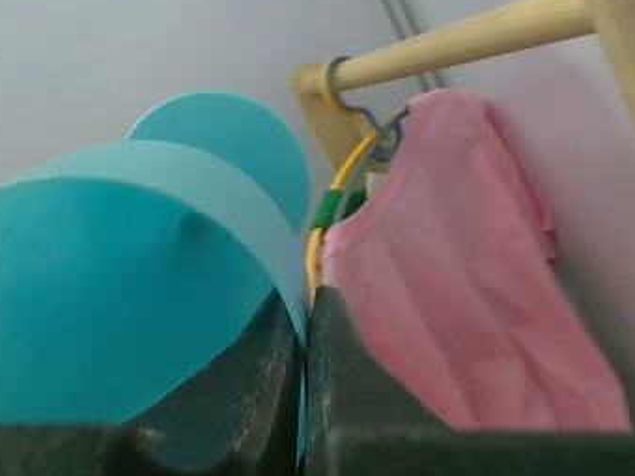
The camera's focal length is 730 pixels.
Operator: Report the depth value at the point at column 47, row 307. (in mm) Roughly is fine. Answer in JSON.
Robot: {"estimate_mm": 161}
Operator: Checking: how far is the point at column 495, row 36 from my camera right now, in mm? Roughly is fine. Answer in JSON.
Robot: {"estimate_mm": 416}
Operator: Does the point at column 409, row 139 lie beyond 500 millimetres of the camera? Answer in JSON.
Robot: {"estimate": true}
